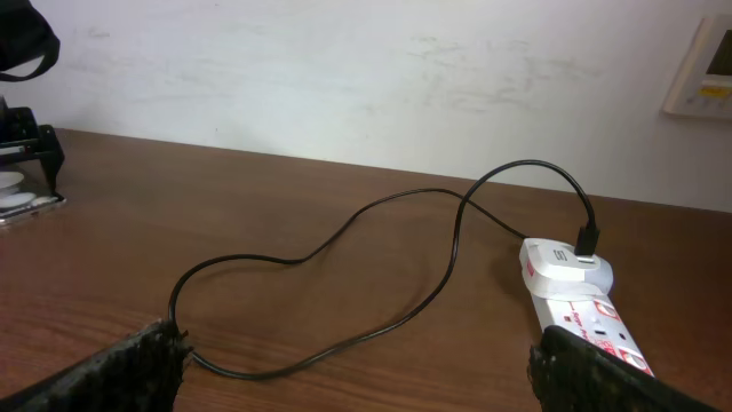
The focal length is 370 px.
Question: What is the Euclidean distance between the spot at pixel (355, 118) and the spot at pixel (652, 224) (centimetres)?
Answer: 47.2 cm

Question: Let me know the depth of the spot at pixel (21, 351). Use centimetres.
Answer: 28.3 cm

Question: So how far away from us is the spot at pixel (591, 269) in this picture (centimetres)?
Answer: 32.7 cm

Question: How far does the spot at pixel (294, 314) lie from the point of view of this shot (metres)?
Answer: 0.336 m

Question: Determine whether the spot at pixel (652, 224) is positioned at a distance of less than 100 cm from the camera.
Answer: yes

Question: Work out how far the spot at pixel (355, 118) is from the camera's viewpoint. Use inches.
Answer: 24.2 in

